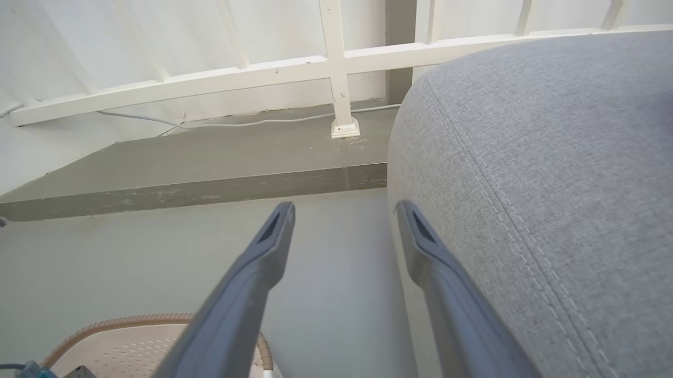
* **depth to the railing at 336,63 (centimetres):** 53.6
* **point 382,273 → point 305,312 length (centimetres):** 14.6
* **point 211,153 depth (centimetres):** 66.7
* **lens-to-seat at 551,158 distance (centimetres):** 14.1
